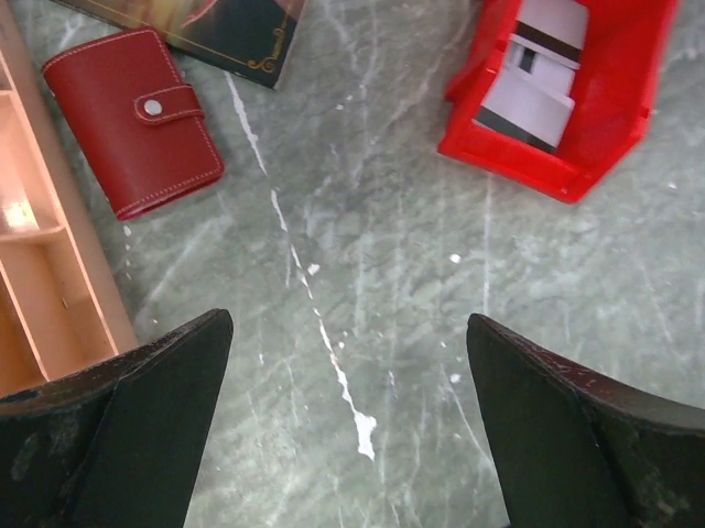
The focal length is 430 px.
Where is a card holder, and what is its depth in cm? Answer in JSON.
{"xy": [136, 120], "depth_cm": 26.8}
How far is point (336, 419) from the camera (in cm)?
32.1
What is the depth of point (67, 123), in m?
0.27
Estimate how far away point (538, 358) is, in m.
0.10
